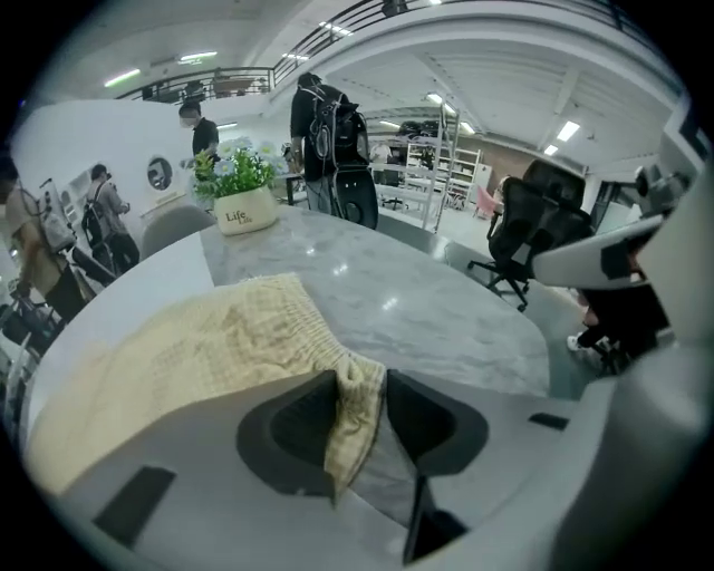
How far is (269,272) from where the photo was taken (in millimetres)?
195

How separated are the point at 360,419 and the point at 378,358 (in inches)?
1.81

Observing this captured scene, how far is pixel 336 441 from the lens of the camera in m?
0.076

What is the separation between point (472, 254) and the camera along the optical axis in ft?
5.669

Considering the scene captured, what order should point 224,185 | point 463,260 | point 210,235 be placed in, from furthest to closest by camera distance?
point 463,260 > point 210,235 > point 224,185

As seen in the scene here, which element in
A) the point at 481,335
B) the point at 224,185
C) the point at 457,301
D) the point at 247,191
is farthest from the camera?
the point at 247,191

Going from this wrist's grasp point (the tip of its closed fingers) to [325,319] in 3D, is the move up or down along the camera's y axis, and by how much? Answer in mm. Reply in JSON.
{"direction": "up", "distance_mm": 24}

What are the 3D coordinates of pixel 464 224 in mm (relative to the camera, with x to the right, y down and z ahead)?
(2017, -1194, 2856)

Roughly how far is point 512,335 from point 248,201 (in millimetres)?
433

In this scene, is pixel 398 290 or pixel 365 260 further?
pixel 365 260

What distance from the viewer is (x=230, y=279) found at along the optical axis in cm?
18.5

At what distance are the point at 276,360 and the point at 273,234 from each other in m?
0.246

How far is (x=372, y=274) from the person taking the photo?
0.644 ft

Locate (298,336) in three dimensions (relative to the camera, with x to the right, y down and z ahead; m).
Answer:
(-0.043, 0.035, 0.110)

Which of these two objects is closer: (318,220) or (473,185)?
(318,220)

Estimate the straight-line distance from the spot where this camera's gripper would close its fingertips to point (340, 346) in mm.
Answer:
27

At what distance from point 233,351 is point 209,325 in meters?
0.045

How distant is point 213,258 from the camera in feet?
0.732

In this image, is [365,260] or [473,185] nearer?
[365,260]

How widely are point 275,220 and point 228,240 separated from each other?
102 mm

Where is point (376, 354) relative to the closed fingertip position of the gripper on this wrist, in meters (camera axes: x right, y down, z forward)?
(0.004, -0.001, 0.014)

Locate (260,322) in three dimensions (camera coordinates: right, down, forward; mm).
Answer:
(-70, 26, 108)

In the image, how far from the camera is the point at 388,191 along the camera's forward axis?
8.634ft

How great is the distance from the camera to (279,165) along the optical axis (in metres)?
0.246

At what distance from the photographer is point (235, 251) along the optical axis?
0.236 metres

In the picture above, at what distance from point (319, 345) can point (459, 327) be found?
12.5 centimetres

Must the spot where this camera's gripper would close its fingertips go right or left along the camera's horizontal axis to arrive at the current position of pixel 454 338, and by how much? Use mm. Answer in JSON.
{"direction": "right", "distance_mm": 75}
